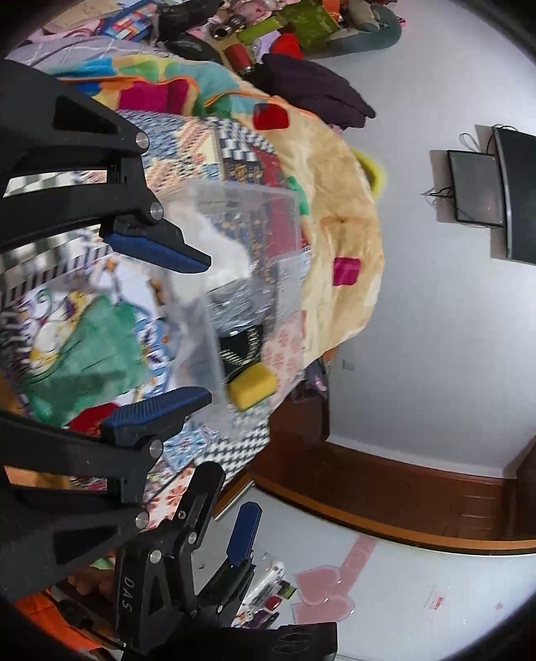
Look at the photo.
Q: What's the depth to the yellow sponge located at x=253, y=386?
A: 296mm
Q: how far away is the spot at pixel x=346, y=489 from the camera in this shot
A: 1718mm
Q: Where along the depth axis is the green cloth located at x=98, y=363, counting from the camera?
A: 156mm
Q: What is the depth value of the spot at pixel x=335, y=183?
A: 587mm
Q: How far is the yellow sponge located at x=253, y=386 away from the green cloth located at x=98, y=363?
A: 181mm
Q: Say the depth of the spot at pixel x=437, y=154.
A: 881mm
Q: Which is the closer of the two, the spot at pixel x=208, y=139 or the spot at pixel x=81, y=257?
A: the spot at pixel x=81, y=257
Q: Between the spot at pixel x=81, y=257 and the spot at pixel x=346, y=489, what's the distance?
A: 2204mm
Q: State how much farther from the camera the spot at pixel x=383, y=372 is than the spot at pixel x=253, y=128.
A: 1255mm
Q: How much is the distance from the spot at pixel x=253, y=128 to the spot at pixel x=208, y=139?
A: 309mm
